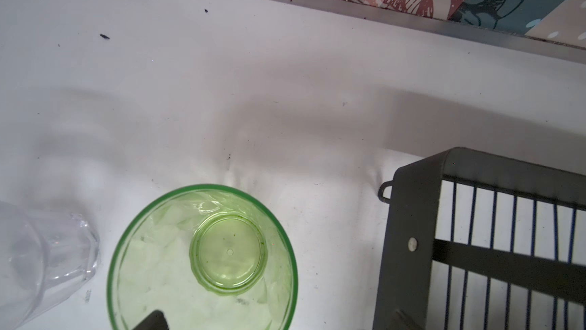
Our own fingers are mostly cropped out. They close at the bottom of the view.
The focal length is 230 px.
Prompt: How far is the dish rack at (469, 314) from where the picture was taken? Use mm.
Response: 194 millimetres

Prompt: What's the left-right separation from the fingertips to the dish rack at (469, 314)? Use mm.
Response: Right by 167 millimetres

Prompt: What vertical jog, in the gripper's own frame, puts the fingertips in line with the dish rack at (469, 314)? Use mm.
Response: Down by 88 millimetres

